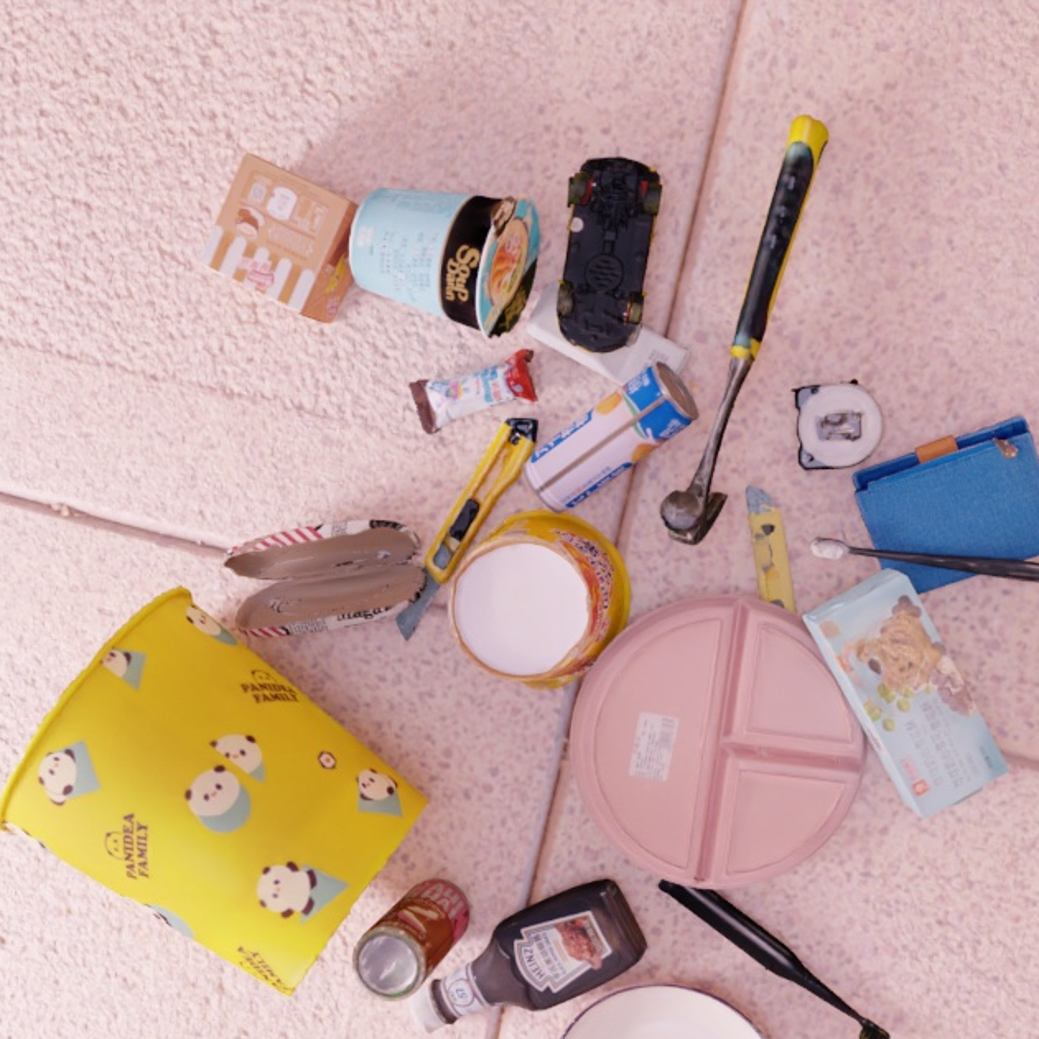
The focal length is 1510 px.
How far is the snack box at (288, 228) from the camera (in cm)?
117.9
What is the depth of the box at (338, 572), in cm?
119.9
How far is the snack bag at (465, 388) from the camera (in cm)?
118.6
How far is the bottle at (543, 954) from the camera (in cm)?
121.0
